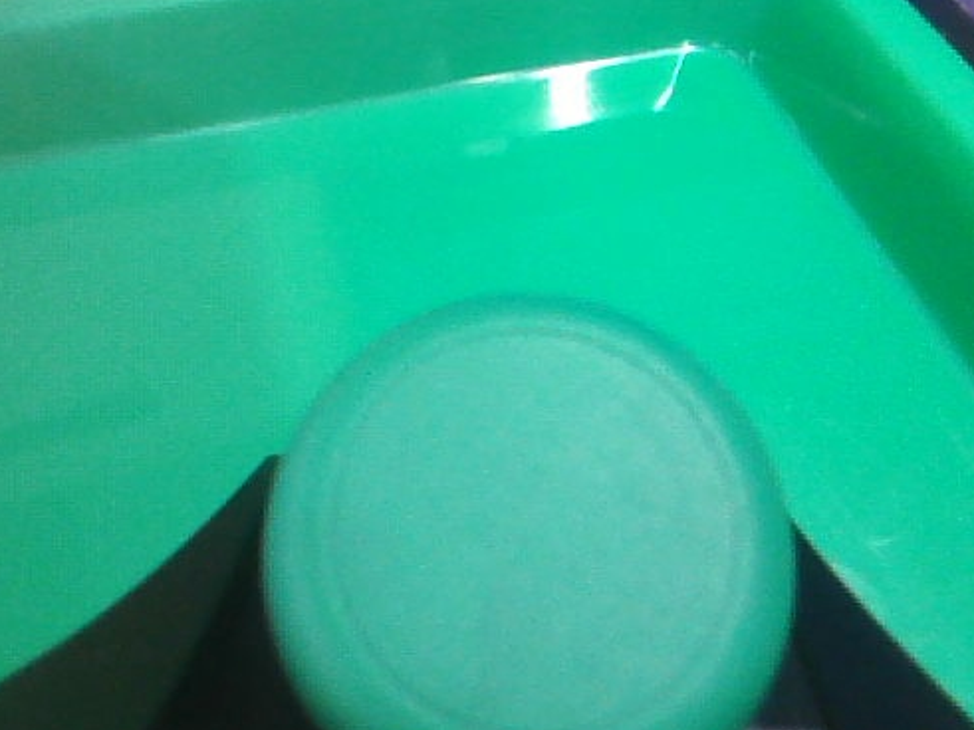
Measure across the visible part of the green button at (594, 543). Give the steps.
Actual size ≈ 3.7 cm
Opposite edges: (266, 543), (788, 543)
Size in pixels = 788 - 266 = 522 px
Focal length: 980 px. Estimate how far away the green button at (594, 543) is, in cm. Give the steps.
Depth = focal length × actual size / size in pixels = 980 × 3.7 / 522 = 6.9 cm
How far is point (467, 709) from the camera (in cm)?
6.3
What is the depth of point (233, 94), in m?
0.224
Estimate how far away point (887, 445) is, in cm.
17.7
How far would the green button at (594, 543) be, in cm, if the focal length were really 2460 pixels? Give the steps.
Depth = focal length × actual size / size in pixels = 2460 × 3.7 / 522 = 17.4 cm
